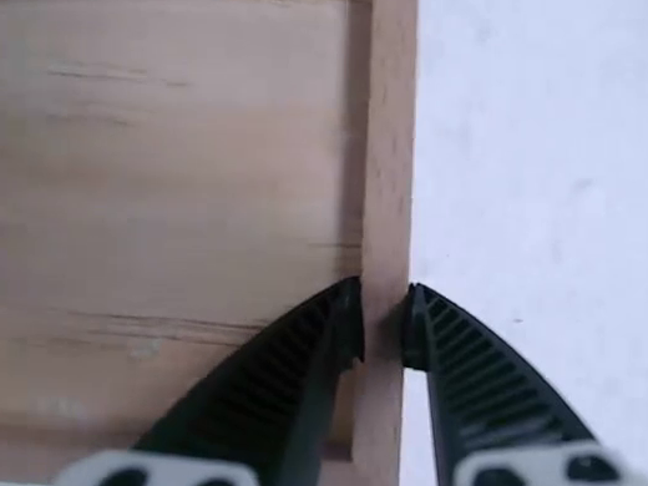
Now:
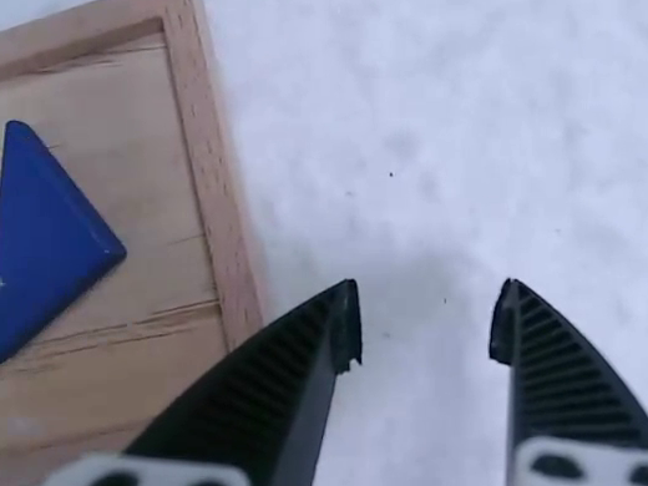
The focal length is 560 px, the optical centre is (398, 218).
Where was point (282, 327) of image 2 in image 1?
on the gripper
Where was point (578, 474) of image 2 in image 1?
on the gripper
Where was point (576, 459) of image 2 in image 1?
on the gripper
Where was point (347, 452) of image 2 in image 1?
out of view
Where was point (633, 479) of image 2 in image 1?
on the gripper
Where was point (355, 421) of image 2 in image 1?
out of view
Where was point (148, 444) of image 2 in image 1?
on the gripper
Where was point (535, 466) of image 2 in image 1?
on the gripper
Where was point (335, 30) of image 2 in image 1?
out of view
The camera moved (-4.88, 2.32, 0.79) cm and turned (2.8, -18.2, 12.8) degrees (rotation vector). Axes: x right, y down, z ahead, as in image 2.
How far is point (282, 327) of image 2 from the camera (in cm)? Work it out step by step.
In image 1: it moves with the camera, so can't triangulate
Estimated depth: about 11.1 cm
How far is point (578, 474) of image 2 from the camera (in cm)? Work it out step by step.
In image 1: it moves with the camera, so can't triangulate
Estimated depth: about 7.4 cm
